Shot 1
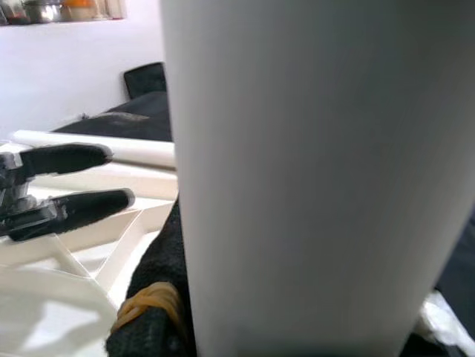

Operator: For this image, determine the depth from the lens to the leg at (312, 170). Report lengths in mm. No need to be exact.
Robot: 47
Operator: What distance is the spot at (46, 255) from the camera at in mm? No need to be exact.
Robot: 310
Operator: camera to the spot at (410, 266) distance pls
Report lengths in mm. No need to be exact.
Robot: 57
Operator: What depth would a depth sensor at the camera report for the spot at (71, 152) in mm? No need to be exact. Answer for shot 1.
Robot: 257
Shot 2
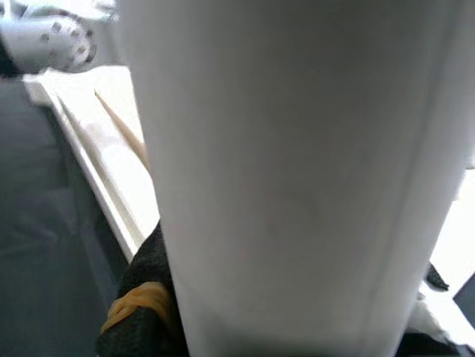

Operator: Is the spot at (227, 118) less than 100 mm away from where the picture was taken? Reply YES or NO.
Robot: YES
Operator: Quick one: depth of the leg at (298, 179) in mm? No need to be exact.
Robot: 46
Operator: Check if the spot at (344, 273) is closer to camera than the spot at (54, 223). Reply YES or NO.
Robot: YES
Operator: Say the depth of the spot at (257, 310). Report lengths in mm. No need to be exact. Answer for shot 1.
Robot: 61
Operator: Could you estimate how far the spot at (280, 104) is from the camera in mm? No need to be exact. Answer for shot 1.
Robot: 44
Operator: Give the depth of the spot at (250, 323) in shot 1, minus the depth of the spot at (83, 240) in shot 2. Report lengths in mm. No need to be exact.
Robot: -154
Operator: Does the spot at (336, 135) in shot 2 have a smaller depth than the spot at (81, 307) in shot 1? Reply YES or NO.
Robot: YES
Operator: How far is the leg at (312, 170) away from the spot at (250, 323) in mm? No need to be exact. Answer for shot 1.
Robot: 37
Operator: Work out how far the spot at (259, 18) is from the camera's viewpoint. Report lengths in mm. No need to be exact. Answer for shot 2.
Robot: 39
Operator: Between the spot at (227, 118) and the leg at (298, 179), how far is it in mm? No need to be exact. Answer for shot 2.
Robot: 14
